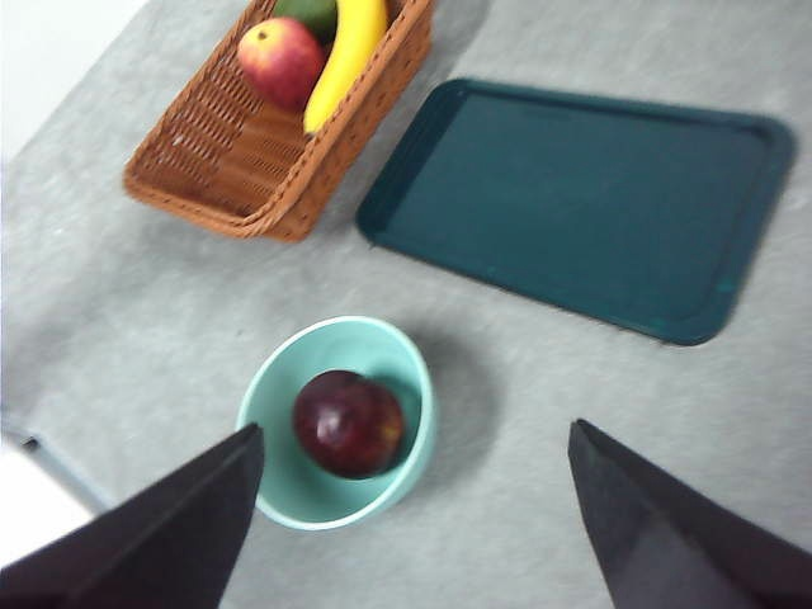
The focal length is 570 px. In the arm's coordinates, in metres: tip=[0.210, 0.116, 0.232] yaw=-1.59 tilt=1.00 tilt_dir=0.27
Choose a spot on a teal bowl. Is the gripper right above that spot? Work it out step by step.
Teal bowl: at (300, 495)
Where the gripper would land: (583, 573)
Error right in the picture ≈ -0.146 m
Error up in the picture ≈ 0.041 m
Picture right, in the arm's axes = (cos(yaw), sin(yaw)) = (cos(-1.59), sin(-1.59)) = (-0.019, -1.000)
Picture up, in the arm's axes = (-sin(yaw), cos(yaw)) = (1.000, -0.019)
Move = error right · picture right + error up · picture up = -0.146 · (-0.019, -1.000) + 0.041 · (1.000, -0.019) = (0.044, 0.145) m
New position = tip + move = (0.210, 0.116) + (0.044, 0.145) = (0.254, 0.261) m
Length of the move = √(0.044² + 0.145²) = 0.152 m
Lined up (within 0.02 m)? 0.152 ≥ 0.02, so no
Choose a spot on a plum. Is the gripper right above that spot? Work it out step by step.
Plum: at (348, 418)
Where the gripper would land: (583, 573)
Error right in the picture ≈ -0.102 m
Error up in the picture ≈ 0.071 m
Picture right, in the arm's axes = (cos(yaw), sin(yaw)) = (cos(-1.59), sin(-1.59)) = (-0.019, -1.000)
Picture up, in the arm's axes = (-sin(yaw), cos(yaw)) = (1.000, -0.019)
Move = error right · picture right + error up · picture up = -0.102 · (-0.019, -1.000) + 0.071 · (1.000, -0.019) = (0.073, 0.101) m
New position = tip + move = (0.210, 0.116) + (0.073, 0.101) = (0.283, 0.217) m
Length of the move = √(0.073² + 0.101²) = 0.125 m
Lined up (within 0.02 m)? 0.125 ≥ 0.02, so no
